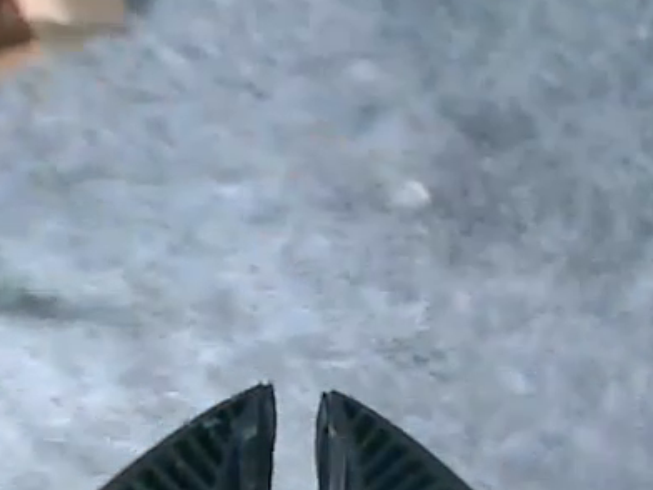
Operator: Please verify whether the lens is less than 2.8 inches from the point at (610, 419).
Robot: no
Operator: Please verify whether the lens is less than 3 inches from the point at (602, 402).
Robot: no
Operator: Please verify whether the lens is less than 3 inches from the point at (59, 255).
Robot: no
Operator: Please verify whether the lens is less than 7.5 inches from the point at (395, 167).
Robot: yes
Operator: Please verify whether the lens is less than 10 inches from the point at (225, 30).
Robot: yes
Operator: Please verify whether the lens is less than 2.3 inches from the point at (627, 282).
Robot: no
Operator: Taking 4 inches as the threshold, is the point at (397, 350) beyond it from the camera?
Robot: yes
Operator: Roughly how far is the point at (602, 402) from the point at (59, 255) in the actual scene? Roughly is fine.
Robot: 4 inches
